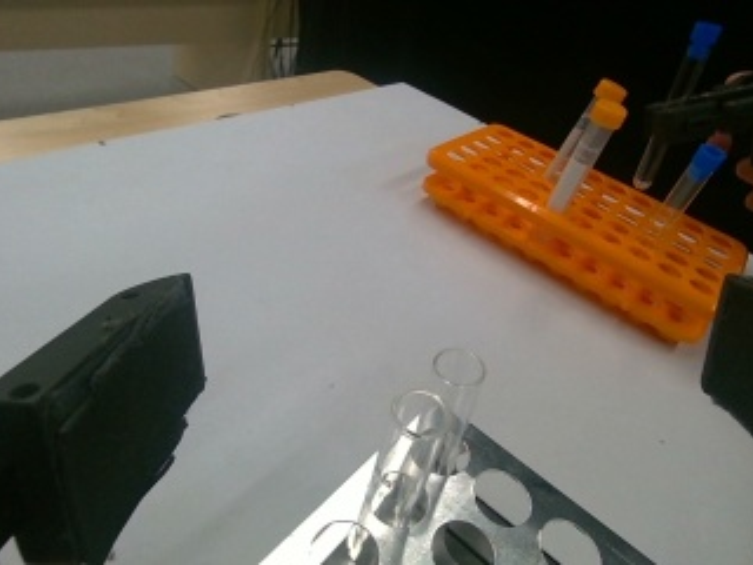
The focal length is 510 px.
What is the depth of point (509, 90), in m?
1.22
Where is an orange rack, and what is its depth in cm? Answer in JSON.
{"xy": [652, 276], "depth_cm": 33.9}
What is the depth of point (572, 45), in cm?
107.5
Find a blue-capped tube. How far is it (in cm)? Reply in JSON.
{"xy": [711, 156], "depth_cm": 31.3}
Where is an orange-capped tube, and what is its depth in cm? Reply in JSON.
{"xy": [608, 116], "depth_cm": 32.1}
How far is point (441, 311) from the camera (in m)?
0.34
